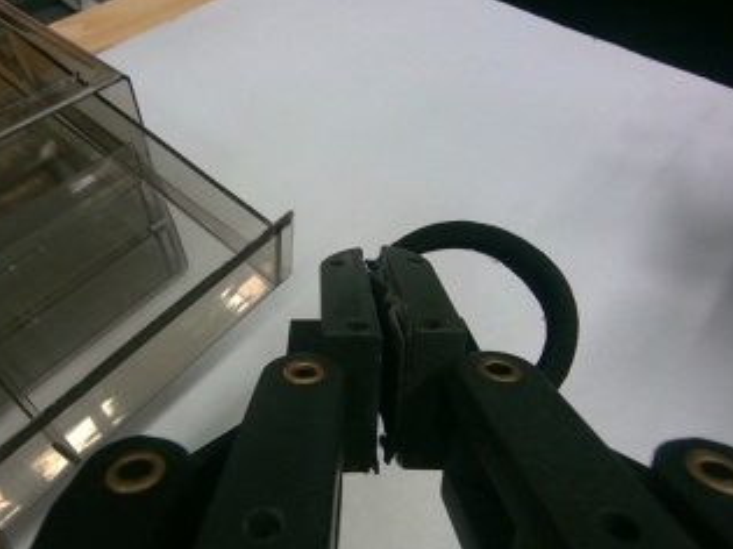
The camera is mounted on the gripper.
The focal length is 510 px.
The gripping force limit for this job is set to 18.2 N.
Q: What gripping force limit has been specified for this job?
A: 18.2 N
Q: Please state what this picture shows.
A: The picture shows a black robotic gripper above a white surface, with a dark ring-shaped object by its jaws and a transparent, smoke-tinted container to the left.
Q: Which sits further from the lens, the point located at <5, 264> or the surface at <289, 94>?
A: surface at <289, 94>
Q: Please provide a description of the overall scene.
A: A black gripper with brass-coloured fittings extends from the bottom of the view over a white surface. A curved black object lies just beyond its jaws, and a clear, smoke-tinted plastic container occupies the left side. A strip of light wood is visible at the upper left, and a dark area fills the upper right corner.
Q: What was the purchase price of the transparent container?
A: The photo cannot show this.
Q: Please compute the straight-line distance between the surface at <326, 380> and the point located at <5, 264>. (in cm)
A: 12.8
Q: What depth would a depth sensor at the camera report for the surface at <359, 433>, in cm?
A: 7.9
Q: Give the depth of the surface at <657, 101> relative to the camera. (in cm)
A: 35.4
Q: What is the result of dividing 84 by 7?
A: Dividing 84 by 7 gives 12.
